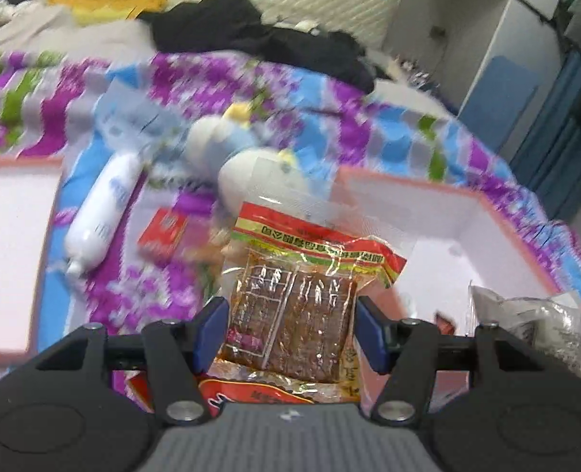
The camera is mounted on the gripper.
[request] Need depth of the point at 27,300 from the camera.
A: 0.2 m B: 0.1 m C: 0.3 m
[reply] C
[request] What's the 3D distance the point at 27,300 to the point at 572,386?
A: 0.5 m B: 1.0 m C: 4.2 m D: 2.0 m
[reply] A
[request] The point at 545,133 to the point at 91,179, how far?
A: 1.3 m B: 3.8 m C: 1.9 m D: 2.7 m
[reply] D
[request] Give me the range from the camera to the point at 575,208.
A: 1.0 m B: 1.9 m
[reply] B
